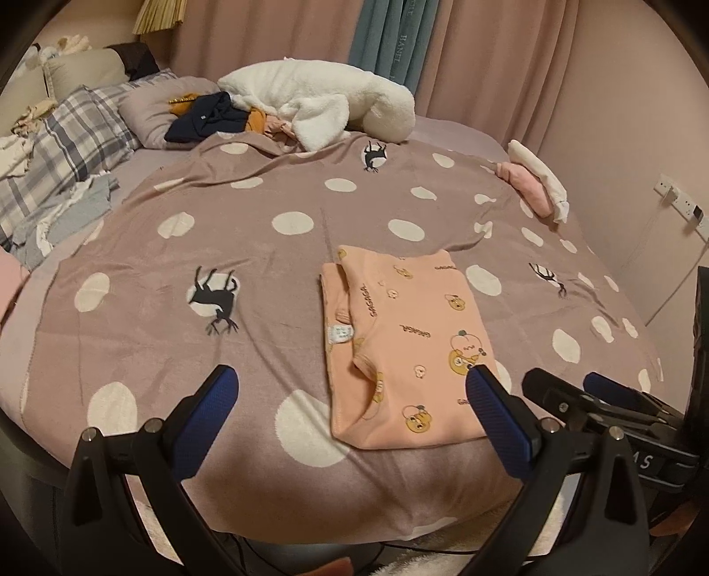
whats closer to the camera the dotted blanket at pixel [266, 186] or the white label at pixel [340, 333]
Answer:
The white label
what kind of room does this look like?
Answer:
it looks like a bedroom with curtains along the back wall.
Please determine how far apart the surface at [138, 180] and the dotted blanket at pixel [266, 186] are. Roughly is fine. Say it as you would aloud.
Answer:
Thirty-four centimetres
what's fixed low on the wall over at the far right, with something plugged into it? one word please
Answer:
socket
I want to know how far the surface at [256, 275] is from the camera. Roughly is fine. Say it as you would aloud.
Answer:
Thirty-one centimetres
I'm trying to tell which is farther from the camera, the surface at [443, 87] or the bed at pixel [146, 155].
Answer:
The surface at [443, 87]
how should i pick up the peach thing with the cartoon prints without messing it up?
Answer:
support it from underneath, keeping it folded
